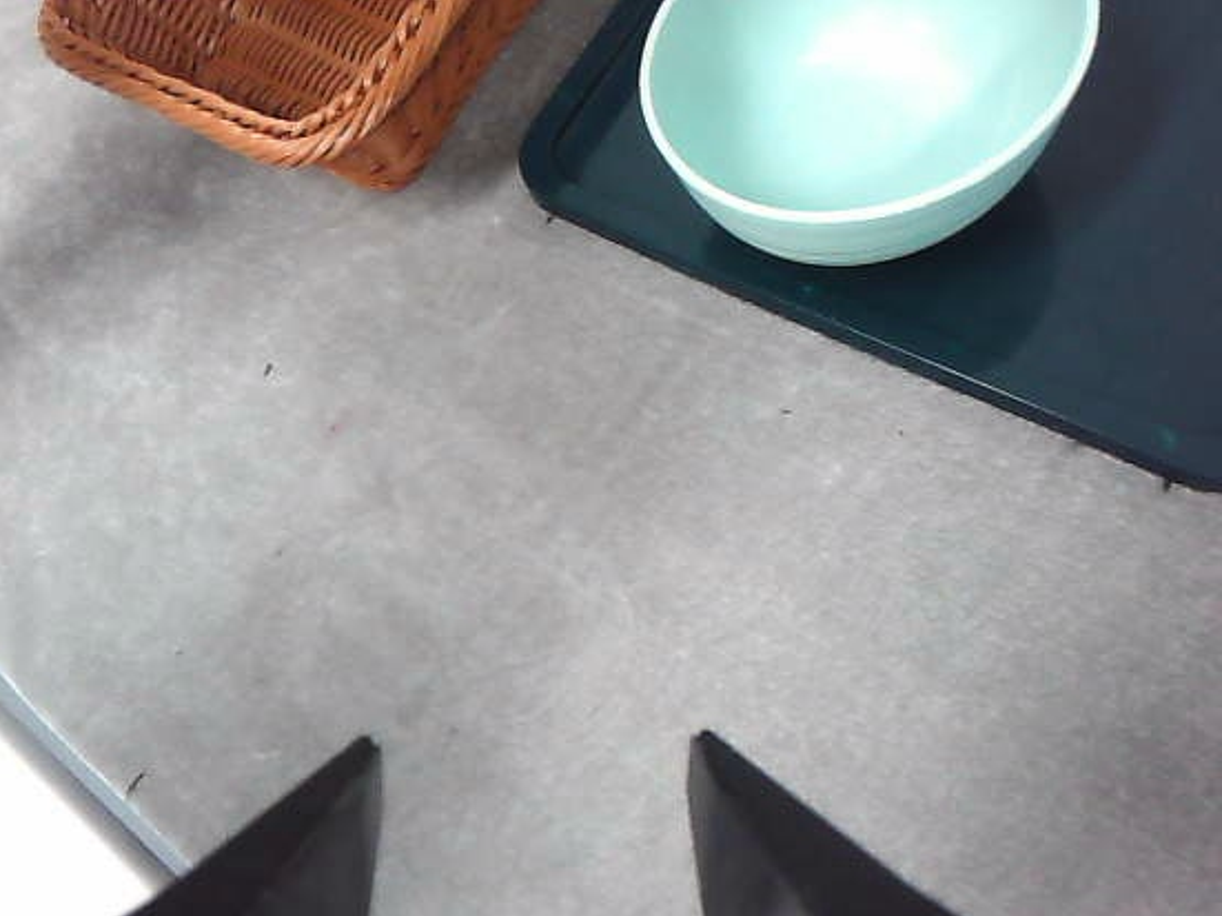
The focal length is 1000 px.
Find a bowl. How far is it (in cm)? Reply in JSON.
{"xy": [870, 120], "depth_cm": 32.8}
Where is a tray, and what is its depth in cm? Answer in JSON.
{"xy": [1112, 331], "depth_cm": 28.2}
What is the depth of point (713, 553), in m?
0.30
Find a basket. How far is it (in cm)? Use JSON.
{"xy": [280, 65], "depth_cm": 42.5}
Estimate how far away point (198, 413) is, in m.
0.39
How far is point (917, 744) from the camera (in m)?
0.27
